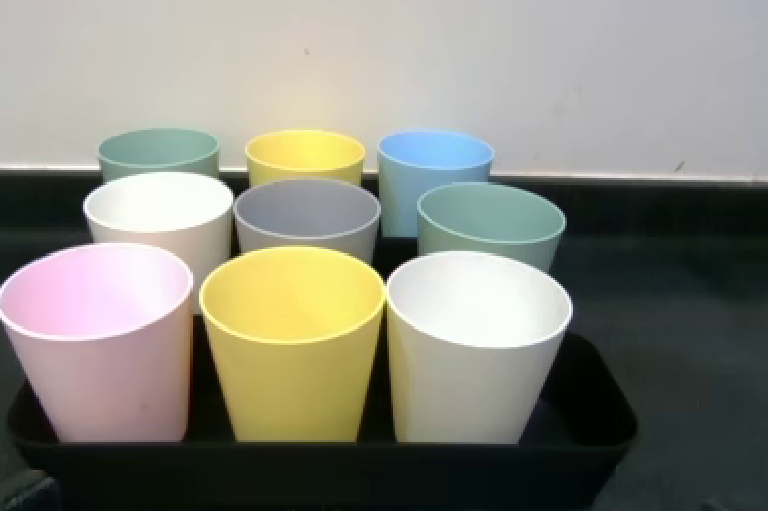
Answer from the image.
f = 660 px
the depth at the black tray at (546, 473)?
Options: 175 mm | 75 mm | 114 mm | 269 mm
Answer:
269 mm
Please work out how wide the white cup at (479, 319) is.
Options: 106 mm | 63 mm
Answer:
63 mm
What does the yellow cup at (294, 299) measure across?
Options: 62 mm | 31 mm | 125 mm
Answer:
62 mm
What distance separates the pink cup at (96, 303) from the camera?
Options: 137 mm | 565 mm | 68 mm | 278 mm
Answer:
278 mm
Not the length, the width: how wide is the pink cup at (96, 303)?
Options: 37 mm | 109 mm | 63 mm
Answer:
63 mm
